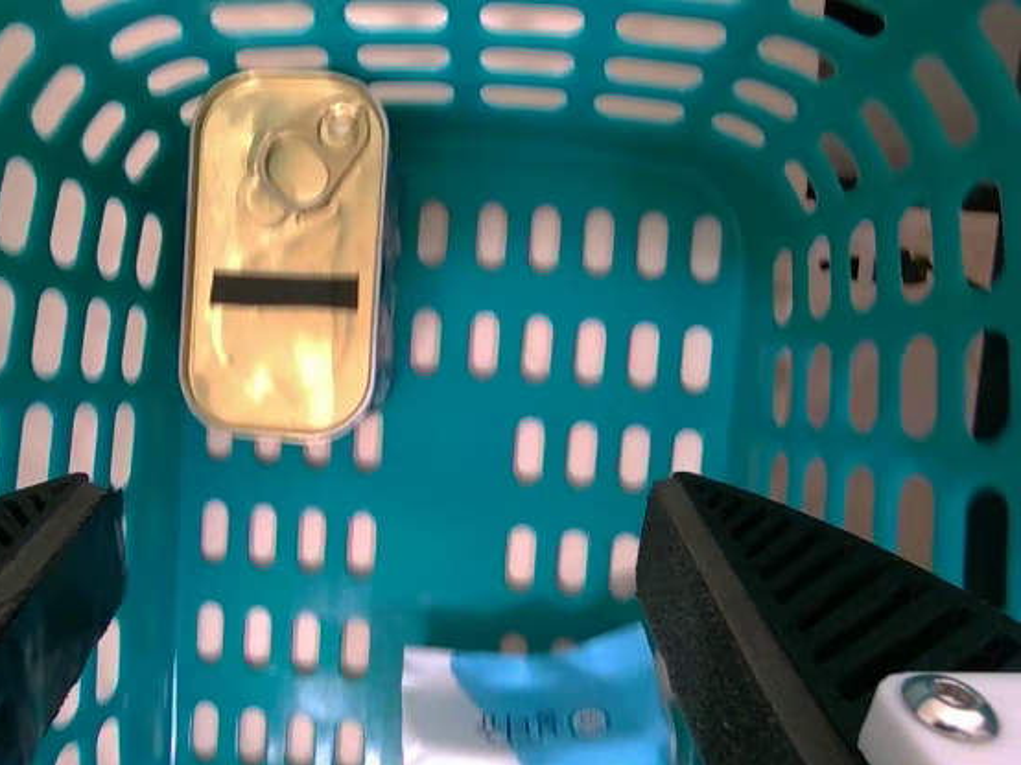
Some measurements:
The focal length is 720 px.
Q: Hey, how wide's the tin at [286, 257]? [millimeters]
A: I'd say 56 mm.
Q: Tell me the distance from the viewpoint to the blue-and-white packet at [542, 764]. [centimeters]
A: The blue-and-white packet at [542, 764] sits about 20.6 cm away.
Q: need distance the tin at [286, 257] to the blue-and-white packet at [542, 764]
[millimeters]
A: They're about 162 mm apart.
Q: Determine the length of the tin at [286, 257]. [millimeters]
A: Estimated 104 mm.
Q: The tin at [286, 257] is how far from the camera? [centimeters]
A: Roughly 20.2 cm.
